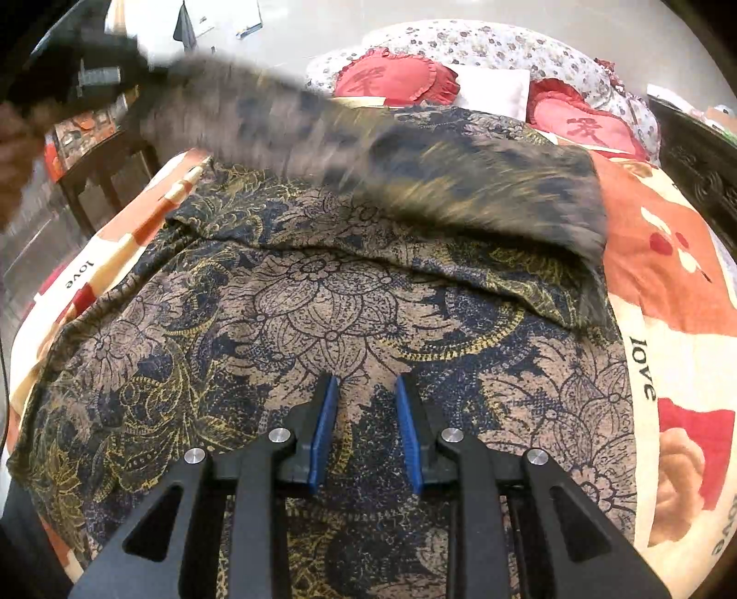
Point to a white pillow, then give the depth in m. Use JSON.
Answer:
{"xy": [495, 87], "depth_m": 0.543}

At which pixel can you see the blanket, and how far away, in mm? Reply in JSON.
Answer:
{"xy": [549, 196], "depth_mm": 146}

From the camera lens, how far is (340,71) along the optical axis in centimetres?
71.9

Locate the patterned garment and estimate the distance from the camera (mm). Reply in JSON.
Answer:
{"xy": [322, 314], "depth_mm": 147}

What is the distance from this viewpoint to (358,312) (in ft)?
0.477

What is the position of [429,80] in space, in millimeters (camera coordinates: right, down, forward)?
(152, -575, 528)

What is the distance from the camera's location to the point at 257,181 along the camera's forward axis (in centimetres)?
26.9

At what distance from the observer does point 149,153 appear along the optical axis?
153.9cm

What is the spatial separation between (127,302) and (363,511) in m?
0.243

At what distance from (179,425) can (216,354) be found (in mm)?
43

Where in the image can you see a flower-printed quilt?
(498, 44)

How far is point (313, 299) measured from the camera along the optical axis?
155 mm

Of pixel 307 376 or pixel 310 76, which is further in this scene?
pixel 310 76

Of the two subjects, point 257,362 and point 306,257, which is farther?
point 306,257

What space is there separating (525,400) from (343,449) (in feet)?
0.258

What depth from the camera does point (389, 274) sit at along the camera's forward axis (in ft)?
0.526

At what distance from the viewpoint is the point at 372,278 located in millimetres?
160

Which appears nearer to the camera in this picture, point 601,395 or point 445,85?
point 601,395

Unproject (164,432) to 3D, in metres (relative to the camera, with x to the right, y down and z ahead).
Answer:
(-0.101, 0.061, 0.102)

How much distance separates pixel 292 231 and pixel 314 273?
0.158 feet

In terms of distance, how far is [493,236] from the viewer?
161mm
